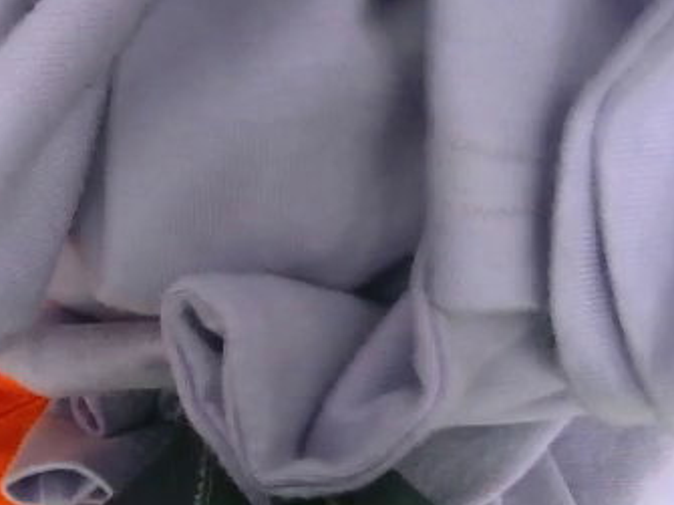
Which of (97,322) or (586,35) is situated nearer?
(586,35)

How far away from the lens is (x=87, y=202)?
0.099 meters

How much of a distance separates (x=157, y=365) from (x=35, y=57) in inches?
1.63

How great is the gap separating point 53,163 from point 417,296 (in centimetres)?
4.6

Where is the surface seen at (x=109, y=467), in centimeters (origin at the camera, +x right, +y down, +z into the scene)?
(-3.4, 3.3, 11.6)

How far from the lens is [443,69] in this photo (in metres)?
0.084

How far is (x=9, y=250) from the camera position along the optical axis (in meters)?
0.091

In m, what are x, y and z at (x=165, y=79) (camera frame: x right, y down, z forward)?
(-0.021, -0.021, 0.096)

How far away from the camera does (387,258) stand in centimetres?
10.3

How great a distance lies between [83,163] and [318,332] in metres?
0.035

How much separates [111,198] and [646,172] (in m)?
0.061

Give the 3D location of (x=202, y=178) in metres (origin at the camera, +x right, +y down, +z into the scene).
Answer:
(-0.016, -0.009, 0.096)

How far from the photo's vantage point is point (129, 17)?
91mm

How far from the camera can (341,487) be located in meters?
0.089

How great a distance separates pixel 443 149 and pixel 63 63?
4.3 cm

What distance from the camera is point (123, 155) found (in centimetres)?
9.6

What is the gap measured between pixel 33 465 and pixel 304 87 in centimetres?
7.2

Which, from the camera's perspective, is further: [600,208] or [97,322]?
[97,322]

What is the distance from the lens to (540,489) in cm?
13.6

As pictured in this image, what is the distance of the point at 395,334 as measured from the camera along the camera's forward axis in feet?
0.317
